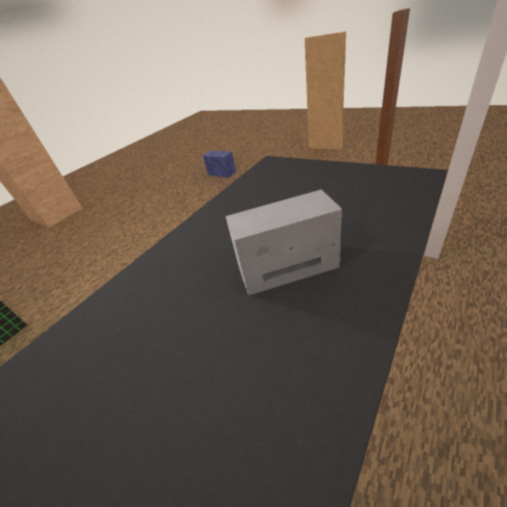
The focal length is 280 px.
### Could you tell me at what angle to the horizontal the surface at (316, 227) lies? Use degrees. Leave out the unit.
90

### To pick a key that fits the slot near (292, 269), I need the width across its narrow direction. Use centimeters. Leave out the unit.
2

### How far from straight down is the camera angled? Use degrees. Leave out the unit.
51

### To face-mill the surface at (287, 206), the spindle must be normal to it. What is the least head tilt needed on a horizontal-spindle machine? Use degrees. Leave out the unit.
90

